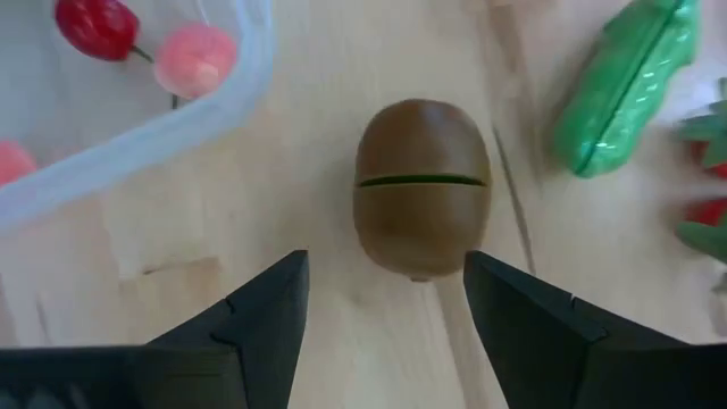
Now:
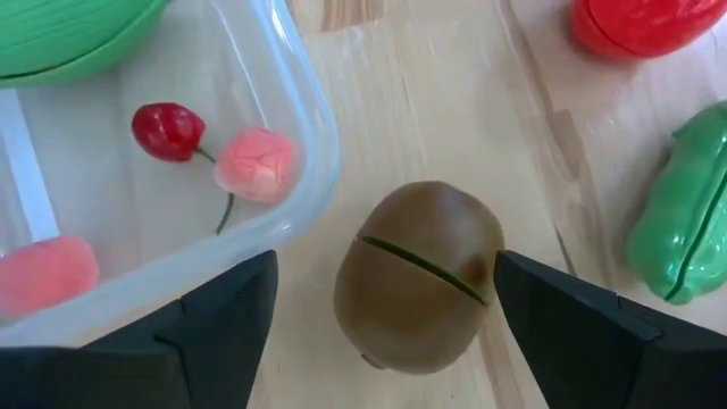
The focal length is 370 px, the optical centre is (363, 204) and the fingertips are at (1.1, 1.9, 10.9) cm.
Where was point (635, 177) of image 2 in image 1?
[566, 72]
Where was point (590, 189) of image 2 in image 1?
[525, 84]
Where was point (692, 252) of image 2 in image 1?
[603, 130]
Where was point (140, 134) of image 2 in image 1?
[66, 27]
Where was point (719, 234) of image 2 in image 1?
[627, 115]
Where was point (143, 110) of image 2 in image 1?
[66, 0]
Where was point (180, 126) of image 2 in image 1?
[110, 19]
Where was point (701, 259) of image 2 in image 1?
[610, 138]
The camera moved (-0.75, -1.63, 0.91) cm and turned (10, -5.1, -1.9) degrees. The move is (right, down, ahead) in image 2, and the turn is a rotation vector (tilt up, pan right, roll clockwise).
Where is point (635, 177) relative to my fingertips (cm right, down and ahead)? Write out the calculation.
Match in image 1: (566, 72)
Lens distortion: small
With the camera's turn undone = (566, 72) rotated by (-10, 5.1, 1.9) degrees = (604, 143)
Parallax in y = 143 - 177 = -34 px
Pixels from centre = 143 - 204 = -61 px
Depth = (focal length × move down - pixels from centre × move ahead) / parallax = (370 × (-1.63) - (-61) × 0.91) / (-34) = (-603.1 - (-55.51)) / (-34) = -547.59 / (-34) = 16.1 cm
Right of the camera ≈ 12.0 cm
Down from the camera ≈ -1.2 cm
From the fingertips = (right, down, depth) - fingertips = (12.0, -1.2, 16.1) - (1.1, 1.9, 10.9) = (10.9, -3.1, 5.2) cm
Between the fingers? no
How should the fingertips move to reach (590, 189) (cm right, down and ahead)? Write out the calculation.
Match in image 1: (525, 84)
Lens distortion: small
With the camera's turn undone = (525, 84) rotated by (-10, 5.1, 1.9) degrees = (561, 155)
Parallax in y = 155 - 189 = -34 px
Pixels from centre = 155 - 204 = -49 px
Depth = (focal length × move down - pixels from centre × move ahead) / parallax = (370 × (-1.63) - (-49) × 0.91) / (-34) = (-603.1 - (-44.59)) / (-34) = -558.51 / (-34) = 16.4 cm
Right of the camera = (x - centre x) × depth / focal length = (590 - 363) × 16.4 / 370 = 10.1 cm
Down from the camera = (y - centre y) × depth / focal length = (189 - 204) × 16.4 / 370 = -0.7 cm
From the fingertips = (right, down, depth) - fingertips = (10.1, -0.7, 16.4) - (1.1, 1.9, 10.9) = (9.0, -2.6, 5.5) cm
Between the fingers? no
